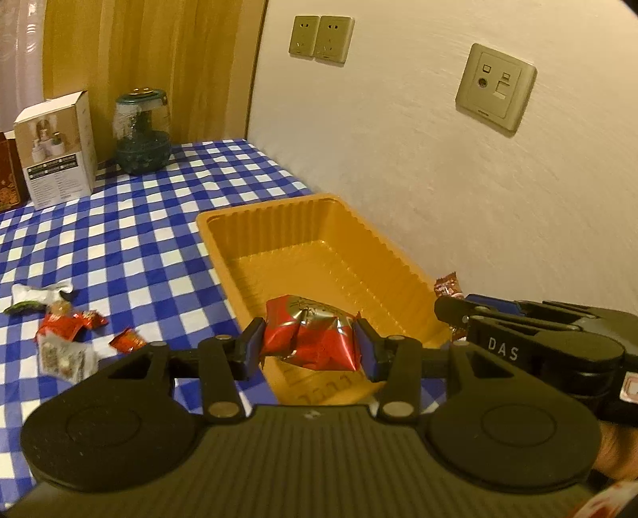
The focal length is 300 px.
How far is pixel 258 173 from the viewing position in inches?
23.18

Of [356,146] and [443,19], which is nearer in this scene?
[443,19]

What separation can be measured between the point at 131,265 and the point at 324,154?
14.66 inches

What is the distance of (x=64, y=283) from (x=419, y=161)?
0.489m

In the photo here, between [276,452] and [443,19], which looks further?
[443,19]

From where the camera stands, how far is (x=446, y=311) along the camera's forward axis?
19.6 centimetres

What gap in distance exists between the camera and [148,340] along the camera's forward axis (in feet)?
0.886

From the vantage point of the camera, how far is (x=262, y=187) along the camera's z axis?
54.7 cm

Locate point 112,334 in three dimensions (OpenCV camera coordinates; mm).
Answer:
(-214, 90, 262)

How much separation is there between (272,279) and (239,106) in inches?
20.26

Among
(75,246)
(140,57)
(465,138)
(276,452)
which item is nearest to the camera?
(276,452)

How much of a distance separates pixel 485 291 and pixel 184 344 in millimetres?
360

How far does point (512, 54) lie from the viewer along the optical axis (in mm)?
214

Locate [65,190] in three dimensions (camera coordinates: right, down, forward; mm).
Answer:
(-449, -113, 402)

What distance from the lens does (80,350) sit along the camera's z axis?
0.202 meters

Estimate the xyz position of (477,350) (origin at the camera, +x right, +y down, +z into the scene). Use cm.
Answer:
(5.7, 3.3, 8.5)

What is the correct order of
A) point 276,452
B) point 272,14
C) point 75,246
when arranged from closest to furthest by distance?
point 276,452
point 75,246
point 272,14

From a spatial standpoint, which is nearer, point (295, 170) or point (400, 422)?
point (400, 422)

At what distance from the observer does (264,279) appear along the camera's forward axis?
369mm

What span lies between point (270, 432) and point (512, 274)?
1.146 ft

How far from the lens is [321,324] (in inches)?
5.40

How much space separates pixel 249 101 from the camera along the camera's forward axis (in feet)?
2.223

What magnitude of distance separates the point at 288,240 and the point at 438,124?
25.9cm
